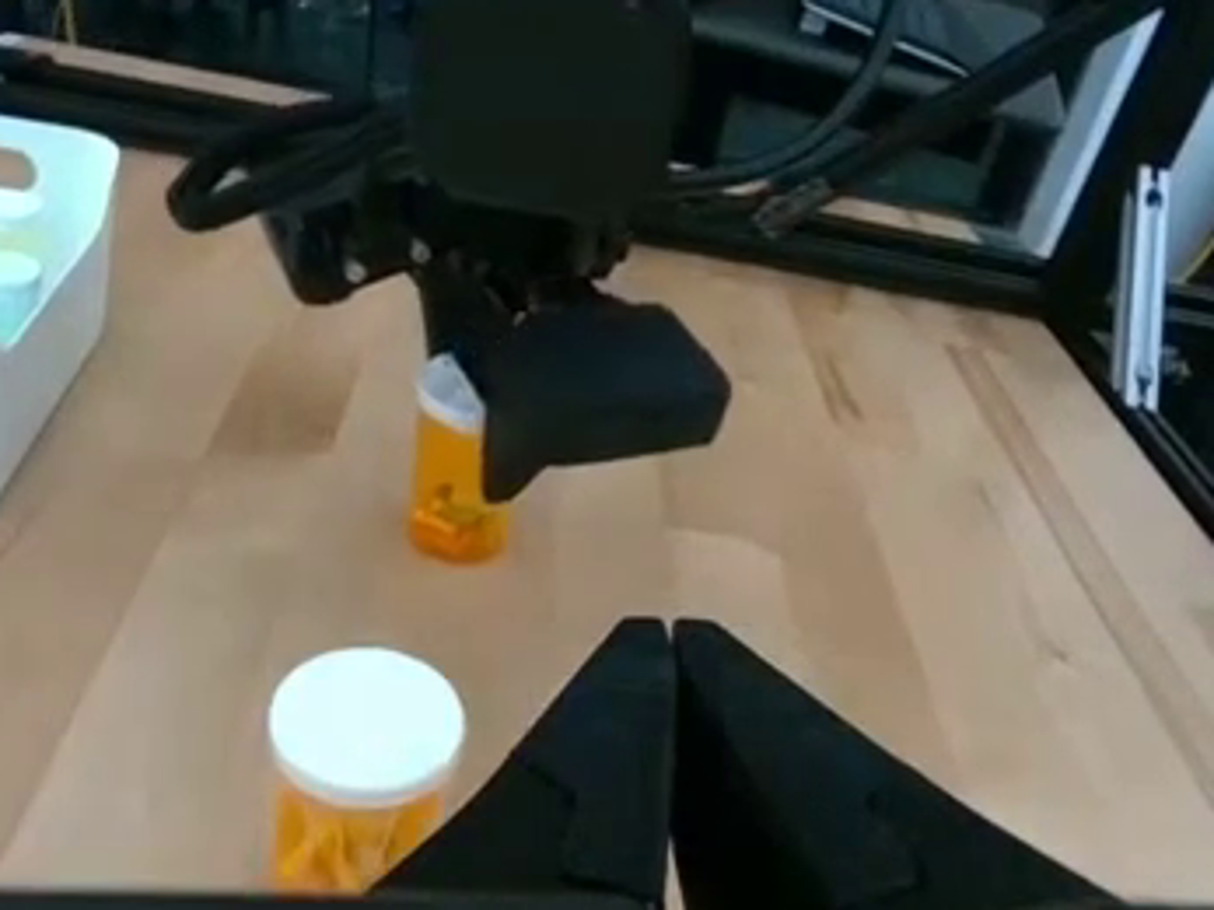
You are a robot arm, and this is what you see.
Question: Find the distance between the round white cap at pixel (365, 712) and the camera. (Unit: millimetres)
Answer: 266 millimetres.

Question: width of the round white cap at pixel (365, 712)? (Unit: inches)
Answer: 1.7 inches.

